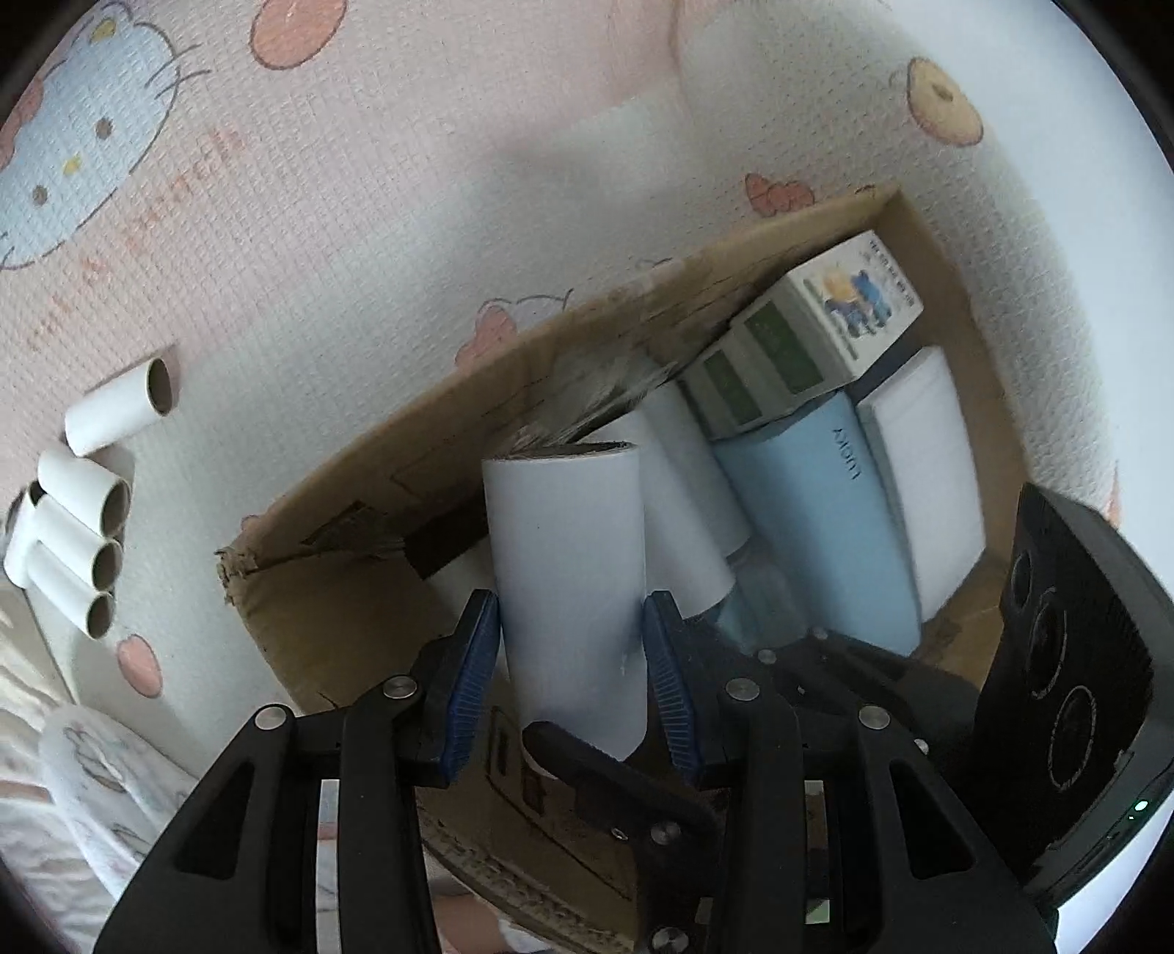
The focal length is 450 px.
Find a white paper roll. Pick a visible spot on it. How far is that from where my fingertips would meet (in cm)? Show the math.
Where the fingertips would meet: at (578, 607), depth: about 13.1 cm
White paper roll: at (564, 508), depth: about 10.8 cm
Ahead = object depth - fingertip depth = 10.8 - 13.1 = -2.3 cm
Right of the fingertips: about -0.3 cm
Down from the fingertips: about -3.0 cm
Distance = sqrt(ahead^2 + right^2 + down^2) = sqrt((-2.3)^2 + (-0.3)^2 + (-3.0)^2) = 3.8 cm
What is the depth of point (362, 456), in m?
0.094
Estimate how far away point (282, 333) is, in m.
0.251
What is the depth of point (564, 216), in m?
0.296
